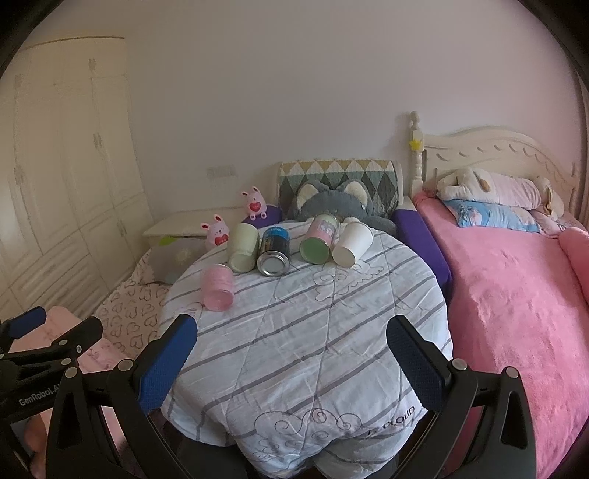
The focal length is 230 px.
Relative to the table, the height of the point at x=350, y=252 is thirty-eight millimetres.
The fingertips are one hundred eighty millimetres off the table.
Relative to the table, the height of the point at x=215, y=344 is zero millimetres.
